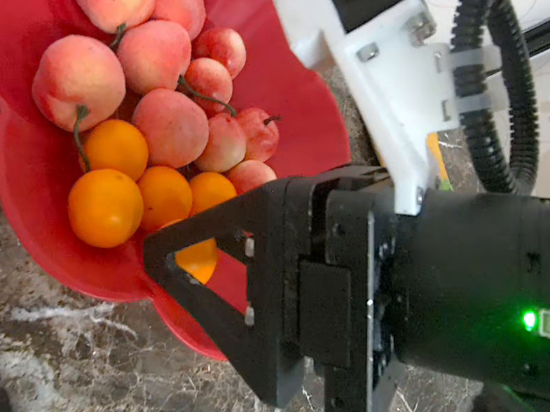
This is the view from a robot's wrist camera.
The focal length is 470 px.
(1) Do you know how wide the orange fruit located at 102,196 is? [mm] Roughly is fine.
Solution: 31 mm.
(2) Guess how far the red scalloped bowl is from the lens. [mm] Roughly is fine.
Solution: 207 mm.
